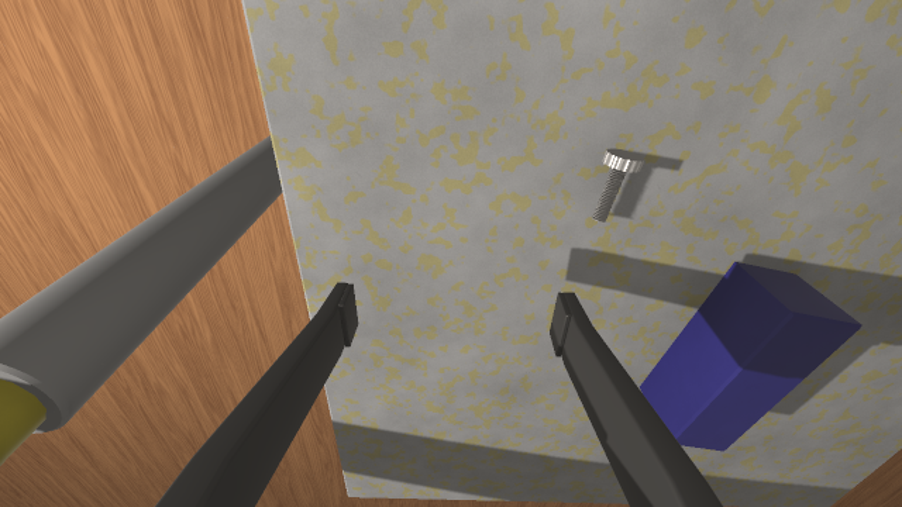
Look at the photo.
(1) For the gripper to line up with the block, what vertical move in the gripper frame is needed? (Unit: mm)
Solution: Down 58 mm.
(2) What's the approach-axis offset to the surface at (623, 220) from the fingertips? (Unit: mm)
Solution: 76 mm.
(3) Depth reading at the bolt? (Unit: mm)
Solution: 187 mm.
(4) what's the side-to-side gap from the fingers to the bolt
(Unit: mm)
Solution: Right 80 mm.
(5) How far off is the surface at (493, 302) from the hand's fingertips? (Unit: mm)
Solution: 97 mm.
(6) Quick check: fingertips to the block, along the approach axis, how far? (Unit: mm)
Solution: 35 mm.
